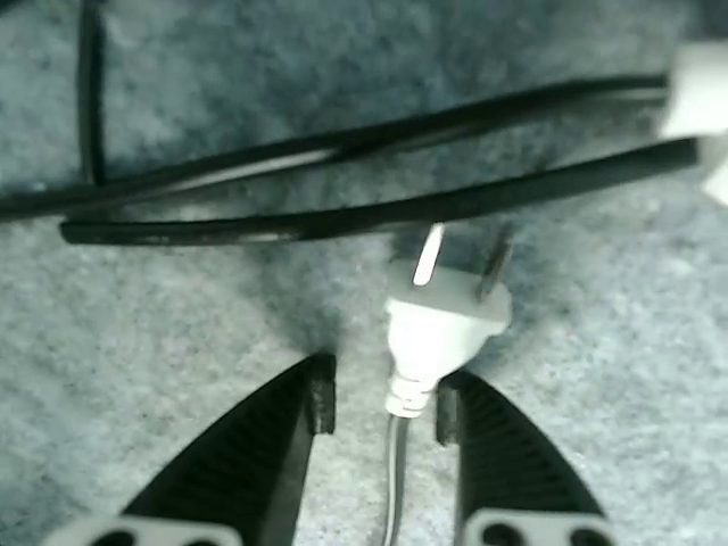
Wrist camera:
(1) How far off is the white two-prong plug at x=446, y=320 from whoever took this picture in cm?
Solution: Depth: 9.7 cm.
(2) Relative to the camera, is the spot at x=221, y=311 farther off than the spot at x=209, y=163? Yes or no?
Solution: yes
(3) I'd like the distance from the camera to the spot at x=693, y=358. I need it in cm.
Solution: It's roughly 10.2 cm from the lens.
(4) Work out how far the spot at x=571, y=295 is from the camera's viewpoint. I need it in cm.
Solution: Roughly 9.9 cm from the viewpoint.
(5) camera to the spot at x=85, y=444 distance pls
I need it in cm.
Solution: About 14.4 cm.
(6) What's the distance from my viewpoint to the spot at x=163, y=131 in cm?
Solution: It's 9.3 cm away.
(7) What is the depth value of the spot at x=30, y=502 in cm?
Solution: The camera is 16.4 cm from the spot at x=30, y=502.
